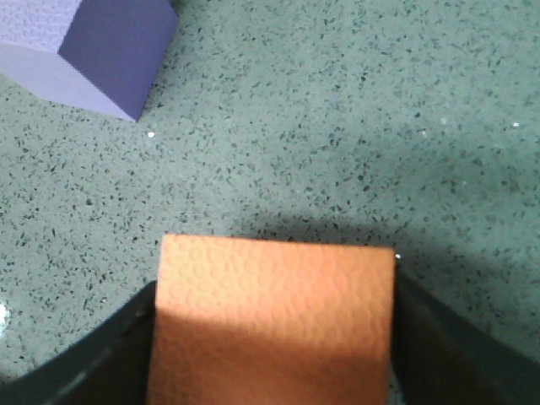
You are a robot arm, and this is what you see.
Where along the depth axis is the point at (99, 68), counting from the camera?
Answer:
16.9 centimeters.
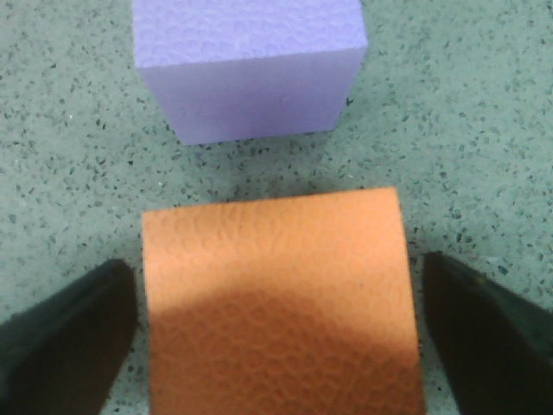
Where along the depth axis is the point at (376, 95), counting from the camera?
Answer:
17.1 centimeters.
